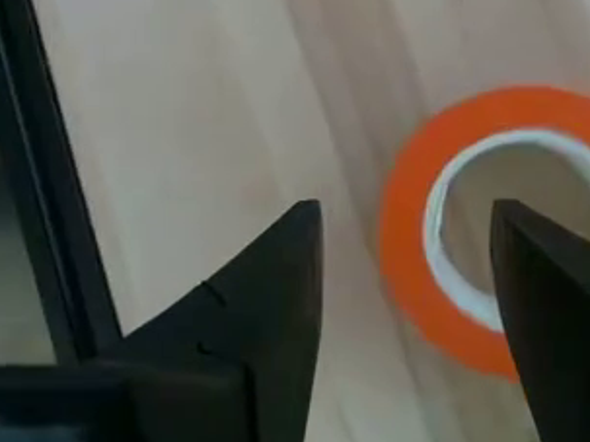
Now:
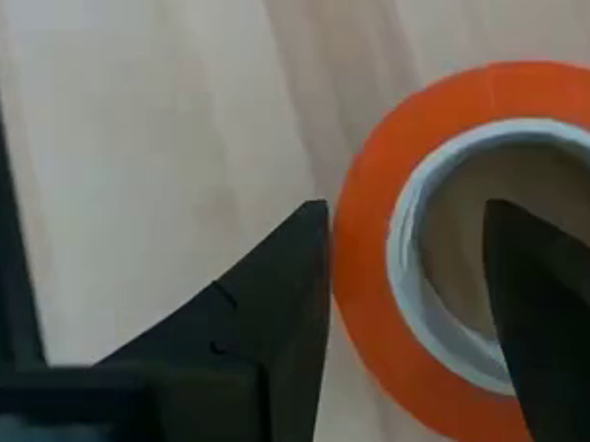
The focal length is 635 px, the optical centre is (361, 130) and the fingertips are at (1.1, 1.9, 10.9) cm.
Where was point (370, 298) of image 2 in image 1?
[409, 268]
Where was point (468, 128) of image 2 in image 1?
[476, 135]
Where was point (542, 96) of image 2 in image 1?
[533, 112]
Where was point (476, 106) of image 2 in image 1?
[486, 120]
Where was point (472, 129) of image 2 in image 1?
[478, 136]
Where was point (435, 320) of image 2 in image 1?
[455, 283]
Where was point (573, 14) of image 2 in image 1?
[548, 42]
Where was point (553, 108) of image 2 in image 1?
[543, 121]
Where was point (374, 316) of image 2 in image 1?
[411, 278]
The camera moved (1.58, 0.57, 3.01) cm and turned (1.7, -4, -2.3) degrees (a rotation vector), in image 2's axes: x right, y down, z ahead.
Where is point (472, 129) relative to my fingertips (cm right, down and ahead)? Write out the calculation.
Match in image 1: (478, 136)
Lens distortion: small
Without the rotation = (478, 136) rotated by (-1.7, 4, 2.3) degrees = (524, 161)
Shift in x = 524 - 472 = 52 px
Pixels from centre = 524 - 361 = 163 px
Depth = (focal length × move right - pixels from centre × move ahead) / shift = (635 × 1.58 - 163 × 3.01) / 52 = (1003.3 - 490.63) / 52 = 512.67 / 52 = 9.9 cm
Right of the camera = (x - centre x) × depth / focal length = (472 - 361) × 9.9 / 635 = 1.7 cm
Down from the camera = (y - centre y) × depth / focal length = (129 - 130) × 9.9 / 635 = 0.0 cm
From the fingertips = (right, down, depth) - fingertips = (1.7, 0.0, 9.9) - (1.1, 1.9, 10.9) = (0.6, -1.9, -1.0) cm
Between the fingers? no
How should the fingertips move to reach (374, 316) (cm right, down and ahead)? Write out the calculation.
Match in image 1: (411, 278)
Lens distortion: small
Without the rotation = (411, 278) rotated by (-1.7, 4, 2.3) degrees = (450, 302)
Shift in x = 450 - 374 = 76 px
Pixels from centre = 450 - 361 = 89 px
Depth = (focal length × move right - pixels from centre × move ahead) / shift = (635 × 1.58 - 89 × 3.01) / 76 = (1003.3 - 267.89) / 76 = 735.41 / 76 = 9.7 cm
Right of the camera = (x - centre x) × depth / focal length = (374 - 361) × 9.7 / 635 = 0.2 cm
Down from the camera = (y - centre y) × depth / focal length = (316 - 130) × 9.7 / 635 = 2.8 cm
From the fingertips = (right, down, depth) - fingertips = (0.2, 2.8, 9.7) - (1.1, 1.9, 10.9) = (-0.9, 0.9, -1.2) cm
Between the fingers? yes
